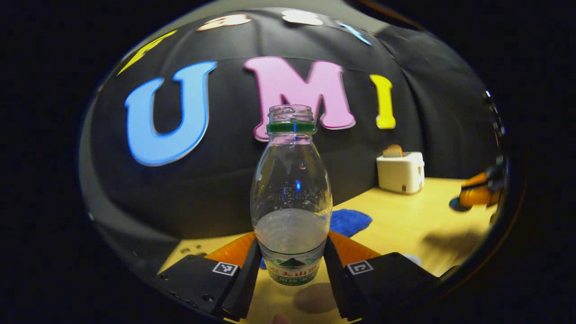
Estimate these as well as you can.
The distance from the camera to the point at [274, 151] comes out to 92 mm.
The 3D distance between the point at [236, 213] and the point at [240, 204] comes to 36 mm.
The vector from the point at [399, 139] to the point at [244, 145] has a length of 810 mm.
